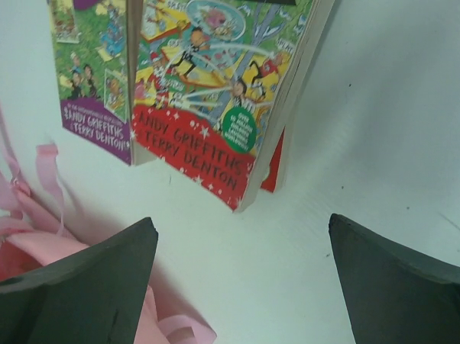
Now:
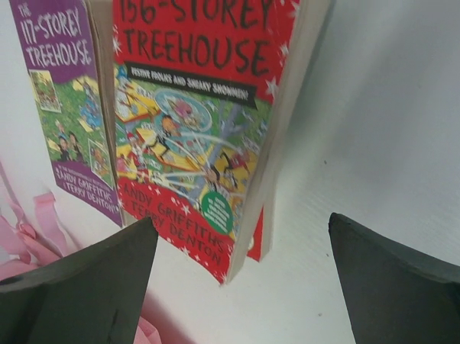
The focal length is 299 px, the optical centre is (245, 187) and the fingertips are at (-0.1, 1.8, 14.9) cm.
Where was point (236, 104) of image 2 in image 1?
[274, 4]
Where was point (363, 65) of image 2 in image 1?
out of view
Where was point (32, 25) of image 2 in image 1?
out of view
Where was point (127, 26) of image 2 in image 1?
out of view
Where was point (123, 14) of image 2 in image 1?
out of view
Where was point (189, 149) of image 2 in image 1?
[217, 62]
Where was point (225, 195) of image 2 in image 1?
[249, 108]
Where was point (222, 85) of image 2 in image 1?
out of view
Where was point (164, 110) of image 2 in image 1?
[195, 23]
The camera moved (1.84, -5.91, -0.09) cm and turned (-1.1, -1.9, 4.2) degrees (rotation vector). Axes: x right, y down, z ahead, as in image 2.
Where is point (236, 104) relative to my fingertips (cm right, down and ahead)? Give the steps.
Same point in image 1: (274, 4)
Lens distortion: small
Corrected for the turn = (274, 4) rotated by (1.1, 1.9, -4.2) degrees = (271, -7)
Disparity in y = -7 - 104 = -111 px
Pixels from centre = -7 - 187 = -194 px
Depth = (focal length · move down - pixels from centre · move ahead) / disparity = (299 · (-5.91) - (-194) · (-0.09)) / (-111) = (-1767.09 - 17.46) / (-111) = -1784.55 / (-111) = 16.1 cm
Right of the camera = (x - centre x) · depth / focal length = (236 - 245) · 16.1 / 299 = -0.5 cm
Down from the camera = (y - centre y) · depth / focal length = (104 - 187) · 16.1 / 299 = -4.5 cm
Offset = (right, down, depth) - fingertips = (-0.5, -4.5, 16.1) - (-0.1, 1.8, 14.9) = (-0.4, -6.3, 1.2) cm
Would the fingertips close on that exact spot? no
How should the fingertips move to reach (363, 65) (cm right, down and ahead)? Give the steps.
Same point in image 1: out of view, so can't triangulate
Depth by eye ≈ 15.8 cm
Right of the camera = (x - centre x) · depth / focal length = (363 - 245) · 15.8 / 299 = 6.2 cm
Down from the camera = (y - centre y) · depth / focal length = (65 - 187) · 15.8 / 299 = -6.4 cm
Offset = (right, down, depth) - fingertips = (6.2, -6.4, 15.8) - (-0.1, 1.8, 14.9) = (6.3, -8.2, 0.9) cm
Would the fingertips close on that exact spot? no
